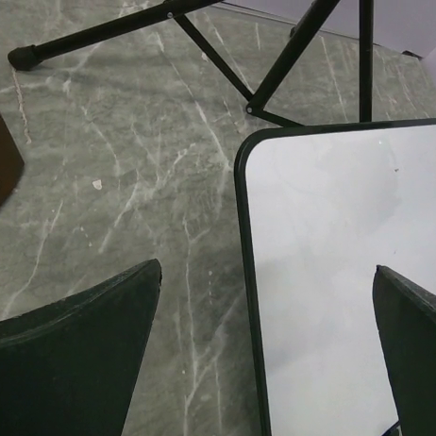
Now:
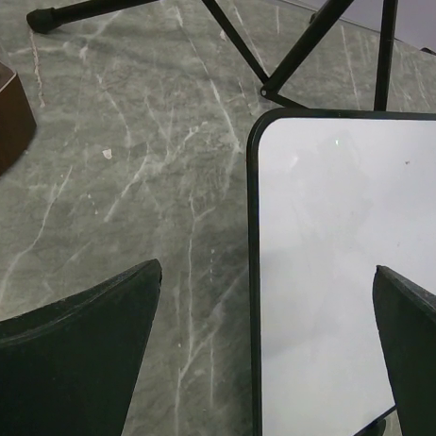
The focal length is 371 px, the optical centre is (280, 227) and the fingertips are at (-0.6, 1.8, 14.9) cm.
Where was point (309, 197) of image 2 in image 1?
[302, 210]
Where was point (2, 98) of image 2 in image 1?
out of view
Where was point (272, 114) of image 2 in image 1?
[257, 136]
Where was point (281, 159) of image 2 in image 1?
[271, 174]
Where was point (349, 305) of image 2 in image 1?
[352, 314]
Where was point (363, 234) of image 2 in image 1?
[360, 242]
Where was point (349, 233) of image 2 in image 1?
[345, 243]
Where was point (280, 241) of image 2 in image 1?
[275, 252]
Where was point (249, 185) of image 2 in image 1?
[238, 201]
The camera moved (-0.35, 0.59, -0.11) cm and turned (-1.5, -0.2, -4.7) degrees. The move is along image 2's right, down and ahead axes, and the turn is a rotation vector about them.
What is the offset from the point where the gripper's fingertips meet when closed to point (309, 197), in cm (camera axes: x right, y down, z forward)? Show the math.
In image 1: (302, 210)
Lens distortion: small
Corrected for the turn = (302, 210) rotated by (1.5, 0.2, 4.7) degrees = (305, 202)
Shift in y = 202 - 197 = 5 px, too small to triangulate
Depth ≈ 24.6 cm
Right of the camera = (x - centre x) × depth / focal length = (309 - 280) × 24.6 / 371 = 1.9 cm
Down from the camera = (y - centre y) × depth / focal length = (197 - 227) × 24.6 / 371 = -2.0 cm
From the fingertips = (right, down, depth) - fingertips = (1.9, -2.0, 24.6) - (-0.6, 1.8, 14.9) = (2.5, -3.8, 9.7) cm
Is that point where the fingertips would close? no
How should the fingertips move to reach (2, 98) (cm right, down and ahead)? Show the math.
In image 1: out of view, so can't triangulate
Depth ≈ 25.3 cm
Right of the camera ≈ -19.3 cm
Down from the camera ≈ -9.0 cm
From the fingertips = (right, down, depth) - fingertips = (-19.3, -9.0, 25.3) - (-0.6, 1.8, 14.9) = (-18.7, -10.8, 10.4) cm
Is that point where the fingertips would close? no
